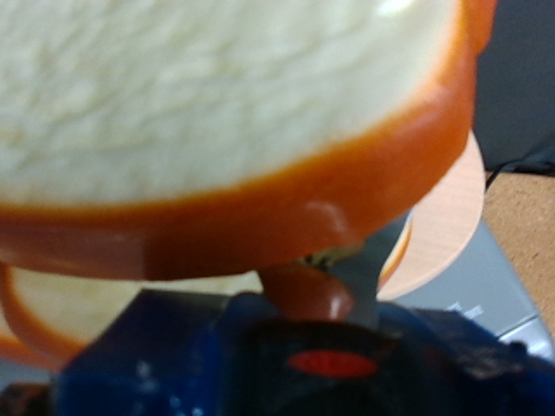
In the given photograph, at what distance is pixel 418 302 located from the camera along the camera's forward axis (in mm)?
185

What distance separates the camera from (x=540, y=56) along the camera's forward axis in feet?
1.456

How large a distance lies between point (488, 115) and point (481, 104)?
0.060 ft

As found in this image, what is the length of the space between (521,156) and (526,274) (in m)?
0.130

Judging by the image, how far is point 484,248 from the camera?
0.204 metres

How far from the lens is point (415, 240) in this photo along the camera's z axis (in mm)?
178

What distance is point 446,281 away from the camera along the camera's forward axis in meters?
0.192

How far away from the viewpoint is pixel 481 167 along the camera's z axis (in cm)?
19.7

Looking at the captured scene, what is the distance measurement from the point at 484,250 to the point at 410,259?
0.046 metres

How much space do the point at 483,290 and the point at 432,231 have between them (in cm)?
3.5

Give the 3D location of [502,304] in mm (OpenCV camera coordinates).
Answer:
(79, 35, 195)

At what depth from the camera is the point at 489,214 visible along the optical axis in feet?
1.770

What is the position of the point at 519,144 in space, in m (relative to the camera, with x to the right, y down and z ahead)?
(0.238, -0.064, 0.547)

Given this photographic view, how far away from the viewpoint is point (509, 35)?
422mm

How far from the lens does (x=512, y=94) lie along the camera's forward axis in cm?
48.1

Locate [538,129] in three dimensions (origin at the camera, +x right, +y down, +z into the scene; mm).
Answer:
(248, -77, 526)

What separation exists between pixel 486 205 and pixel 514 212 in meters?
0.030
